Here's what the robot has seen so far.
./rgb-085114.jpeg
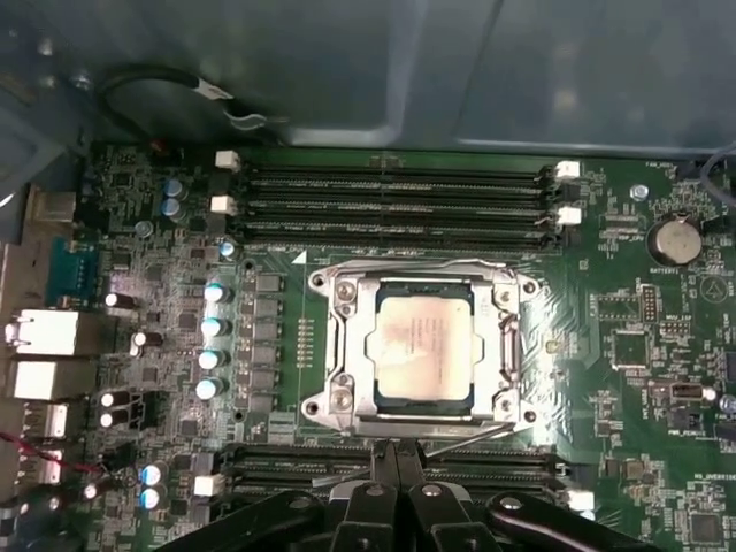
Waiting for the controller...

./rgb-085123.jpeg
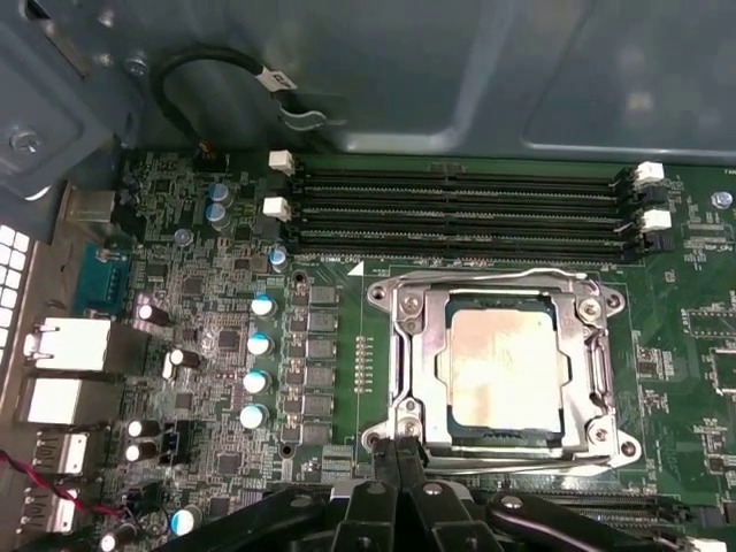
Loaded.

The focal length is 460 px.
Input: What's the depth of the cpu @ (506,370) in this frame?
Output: Roughly 6.6 inches
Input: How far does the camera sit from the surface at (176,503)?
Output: Roughly 6.4 inches
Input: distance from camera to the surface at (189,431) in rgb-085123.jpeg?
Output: Roughly 6.7 inches
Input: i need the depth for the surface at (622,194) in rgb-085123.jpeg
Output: Roughly 7.3 inches
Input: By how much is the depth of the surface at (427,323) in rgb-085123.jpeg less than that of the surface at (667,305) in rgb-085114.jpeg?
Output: 1.2 inches
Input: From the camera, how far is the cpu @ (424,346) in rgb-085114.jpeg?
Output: Roughly 7.6 inches
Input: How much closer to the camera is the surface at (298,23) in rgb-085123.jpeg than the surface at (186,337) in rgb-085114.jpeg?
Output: 2.5 inches
